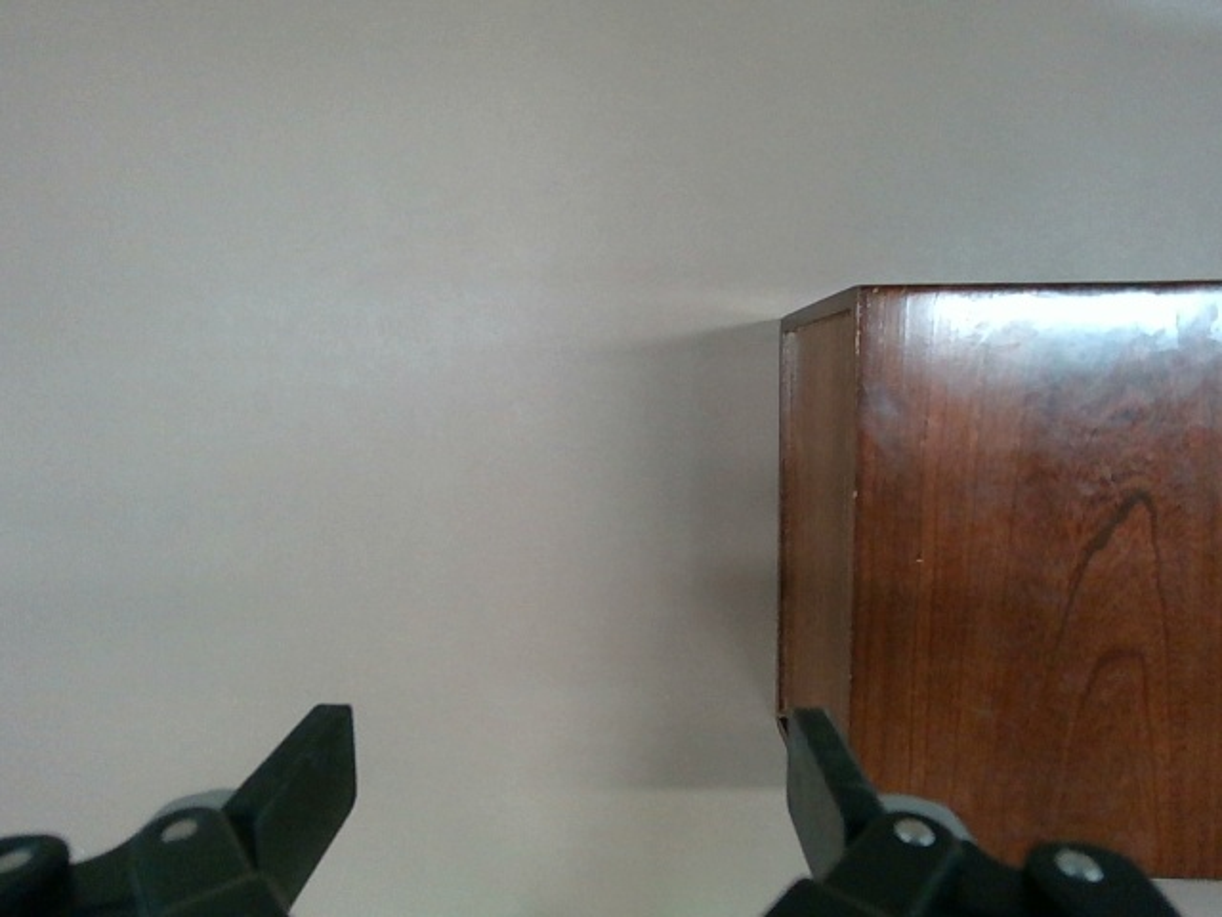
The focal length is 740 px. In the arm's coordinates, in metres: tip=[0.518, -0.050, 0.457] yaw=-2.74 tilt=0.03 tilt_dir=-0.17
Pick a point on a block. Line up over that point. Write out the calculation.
Block: at (1003, 449)
Spot straight below the gripper: (620, 501)
Gap right in the picture: about 0.216 m
Gap up in the picture: about 0.048 m
Picture right, in the arm's axes = (cos(yaw), sin(yaw)) = (cos(-2.74), sin(-2.74)) = (-0.920, -0.391)
Picture up, in the arm's axes = (-sin(yaw), cos(yaw)) = (0.391, -0.920)
Move = gap right * picture right + gap up * picture up = 0.216 * (-0.920, -0.391) + 0.048 * (0.391, -0.920) = (-0.180, -0.129) m
Goal = tip + move = (0.518, -0.050) + (-0.180, -0.129) = (0.338, -0.179) m
Length of the move = sqrt((-0.180)^2 + (-0.129)^2) = 0.221 m
Lined up before the move (within 0.02 m)? 0.221 >= 0.02, so no
